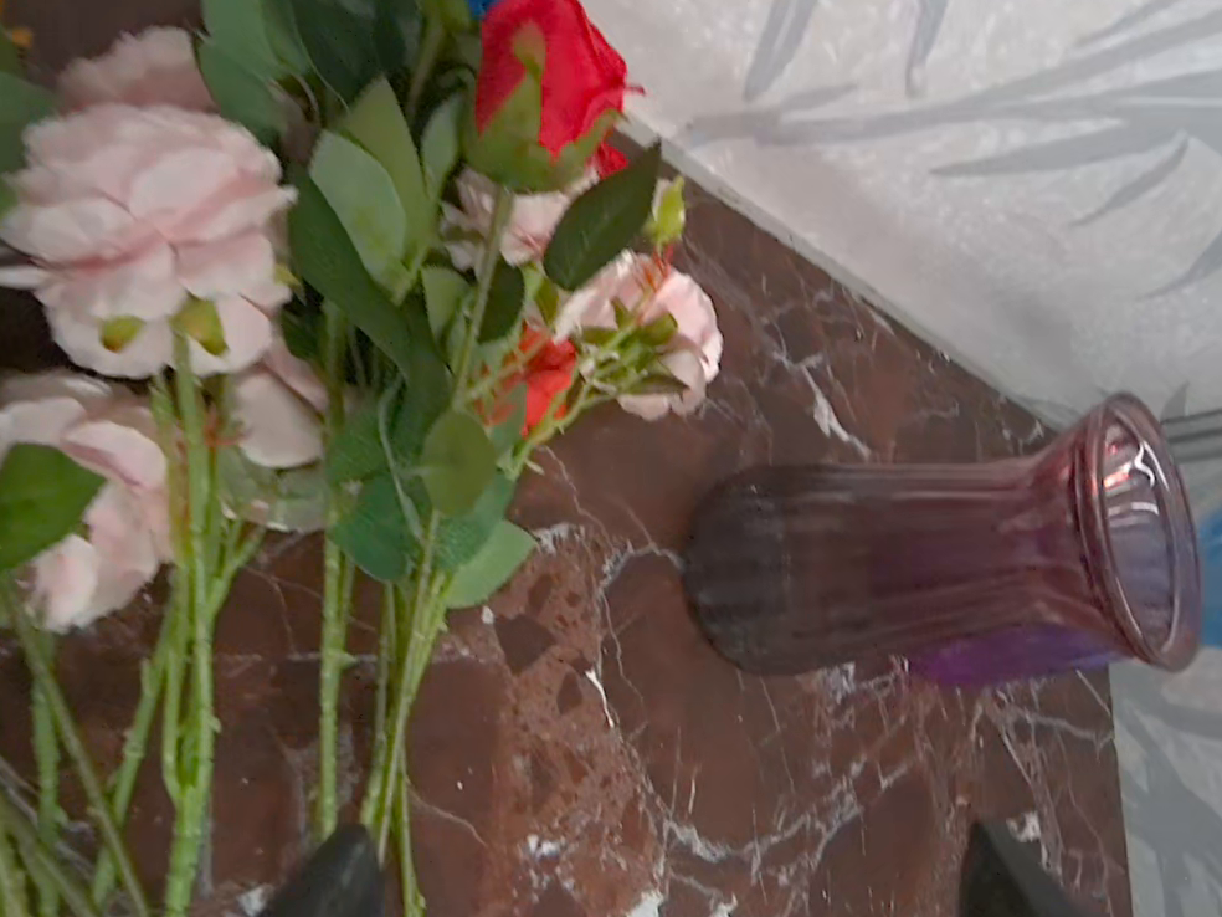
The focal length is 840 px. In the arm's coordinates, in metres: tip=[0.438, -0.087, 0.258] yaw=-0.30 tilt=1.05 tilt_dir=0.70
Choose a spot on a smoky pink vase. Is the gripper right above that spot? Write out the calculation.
Smoky pink vase: pixel (939, 568)
Going straight down, the gripper lands at: (155, 787)
Gap right in the image ≈ 0.250 m
Gap up in the image ≈ 0.070 m
Image right, in the arm's axes = (cos(yaw), sin(yaw)) = (cos(-0.30), sin(-0.30)) = (0.955, -0.296)
Image up, in the arm's axes = (-sin(yaw), cos(yaw)) = (0.296, 0.955)
Move = gap right × image right + gap up × image up = 0.250 × (0.955, -0.296) + 0.070 × (0.296, 0.955) = (0.259, -0.007) m
Target = tip + move = (0.438, -0.087) + (0.259, -0.007) = (0.697, -0.094) m
Length of the move = √(0.259² + (-0.007)²) = 0.259 m
Lined up (within 0.02 m)? 0.259 ≥ 0.02, so no
